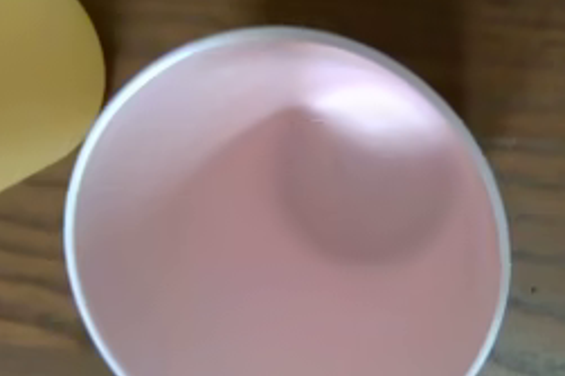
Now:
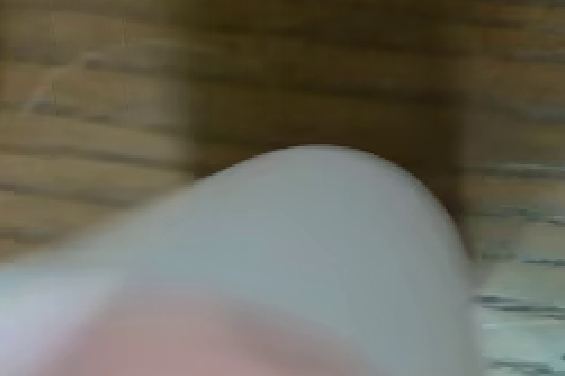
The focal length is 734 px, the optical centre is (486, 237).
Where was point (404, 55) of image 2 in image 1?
[417, 59]
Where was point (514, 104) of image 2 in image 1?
[496, 96]
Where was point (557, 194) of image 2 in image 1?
[526, 164]
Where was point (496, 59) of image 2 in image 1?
[483, 63]
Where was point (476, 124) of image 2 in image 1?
[468, 110]
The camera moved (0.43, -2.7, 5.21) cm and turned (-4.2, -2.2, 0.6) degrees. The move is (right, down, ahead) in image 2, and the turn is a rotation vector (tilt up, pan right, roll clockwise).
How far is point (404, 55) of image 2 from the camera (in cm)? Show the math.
Match in image 1: (417, 59)
Lens distortion: small
With the camera's turn undone = (417, 59) rotated by (4.2, 2.2, -0.6) degrees = (442, 2)
Disparity in y = 2 - 55 = -53 px
Pixels from centre = 2 - 237 = -235 px
Depth = (focal length * move down - pixels from centre * move ahead) / disparity = (734 * (-2.7) - (-235) * 5.21) / (-53) = (-1981.8 - (-1224.35)) / (-53) = -757.45 / (-53) = 14.3 cm
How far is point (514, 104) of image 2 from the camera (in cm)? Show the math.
Match in image 1: (496, 96)
Lens distortion: small
With the camera's turn undone = (496, 96) rotated by (4.2, 2.2, -0.6) degrees = (523, 39)
Disparity in y = 39 - 104 = -65 px
Pixels from centre = 39 - 237 = -198 px
Depth = (focal length * move down - pixels from centre * move ahead) / disparity = (734 * (-2.7) - (-198) * 5.21) / (-65) = (-1981.8 - (-1031.58)) / (-65) = -950.22 / (-65) = 14.6 cm
